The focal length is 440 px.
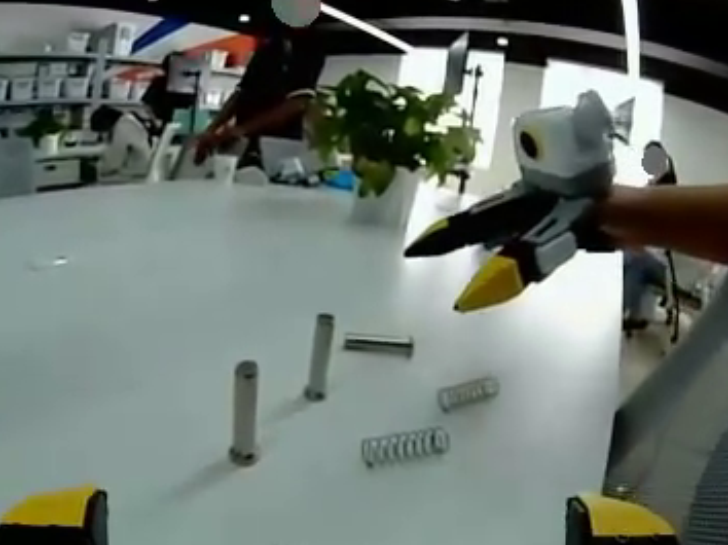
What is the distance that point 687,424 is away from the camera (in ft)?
0.737

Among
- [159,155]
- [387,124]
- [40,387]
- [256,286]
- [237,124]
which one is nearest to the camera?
[40,387]

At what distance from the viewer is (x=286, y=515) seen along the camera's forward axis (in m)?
0.184

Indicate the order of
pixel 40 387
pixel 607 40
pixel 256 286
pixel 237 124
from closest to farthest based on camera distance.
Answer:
pixel 40 387, pixel 256 286, pixel 237 124, pixel 607 40

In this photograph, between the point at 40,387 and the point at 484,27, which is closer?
the point at 40,387

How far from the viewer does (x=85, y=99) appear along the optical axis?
3629 millimetres

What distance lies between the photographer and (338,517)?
18.8cm

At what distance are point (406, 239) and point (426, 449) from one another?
0.611 m

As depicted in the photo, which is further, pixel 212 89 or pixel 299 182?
pixel 212 89

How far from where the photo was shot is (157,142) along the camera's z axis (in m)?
2.388

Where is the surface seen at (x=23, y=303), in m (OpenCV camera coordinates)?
(-0.332, 0.025, 0.331)

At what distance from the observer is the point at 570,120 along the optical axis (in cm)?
28.5

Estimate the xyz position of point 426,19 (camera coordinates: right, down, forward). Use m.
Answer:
(0.824, -3.250, 4.879)

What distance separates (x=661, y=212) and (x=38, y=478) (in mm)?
441

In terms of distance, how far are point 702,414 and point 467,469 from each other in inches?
6.71

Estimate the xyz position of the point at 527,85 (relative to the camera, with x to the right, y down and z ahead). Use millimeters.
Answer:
(2096, -2409, 4940)

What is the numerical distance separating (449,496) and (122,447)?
184 millimetres

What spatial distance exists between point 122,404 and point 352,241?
21.77 inches

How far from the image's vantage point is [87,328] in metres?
0.316

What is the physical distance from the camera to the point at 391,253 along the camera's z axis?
70.8cm

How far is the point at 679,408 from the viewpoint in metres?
0.247

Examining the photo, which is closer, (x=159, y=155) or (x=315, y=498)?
(x=315, y=498)

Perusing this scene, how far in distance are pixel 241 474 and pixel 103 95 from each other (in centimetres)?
500.9
